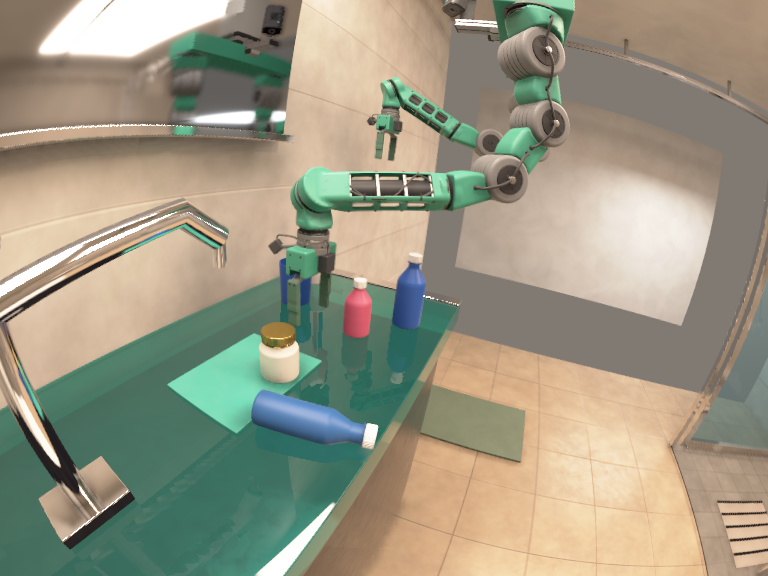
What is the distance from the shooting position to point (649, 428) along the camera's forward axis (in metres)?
1.632

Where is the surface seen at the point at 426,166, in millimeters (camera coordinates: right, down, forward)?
(301, -861, 2230)

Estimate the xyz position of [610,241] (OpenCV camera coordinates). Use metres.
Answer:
(3.050, -0.626, 3.716)

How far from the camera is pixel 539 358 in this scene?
248.6cm

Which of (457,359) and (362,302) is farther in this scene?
(457,359)

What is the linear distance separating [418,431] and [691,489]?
1812mm

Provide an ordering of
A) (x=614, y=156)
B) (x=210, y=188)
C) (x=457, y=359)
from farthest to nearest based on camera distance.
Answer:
(x=614, y=156) → (x=457, y=359) → (x=210, y=188)

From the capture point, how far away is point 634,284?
3.708 m

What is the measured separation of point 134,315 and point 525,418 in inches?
78.72

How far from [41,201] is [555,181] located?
466.3 cm

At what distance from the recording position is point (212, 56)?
49.7 centimetres

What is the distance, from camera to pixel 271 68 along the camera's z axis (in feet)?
2.154

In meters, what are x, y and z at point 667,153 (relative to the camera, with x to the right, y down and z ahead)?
(3.774, -1.790, 3.009)

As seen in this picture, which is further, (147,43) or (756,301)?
(756,301)

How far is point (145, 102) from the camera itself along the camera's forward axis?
411mm

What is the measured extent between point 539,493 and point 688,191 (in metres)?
4.447

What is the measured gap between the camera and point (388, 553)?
3.207 ft

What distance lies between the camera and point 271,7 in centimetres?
56.7

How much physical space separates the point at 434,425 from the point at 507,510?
0.627m

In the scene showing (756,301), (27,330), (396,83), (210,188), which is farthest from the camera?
(756,301)

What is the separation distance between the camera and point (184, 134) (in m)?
0.510

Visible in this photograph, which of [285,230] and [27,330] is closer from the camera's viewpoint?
[27,330]

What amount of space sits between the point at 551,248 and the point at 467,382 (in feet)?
9.389
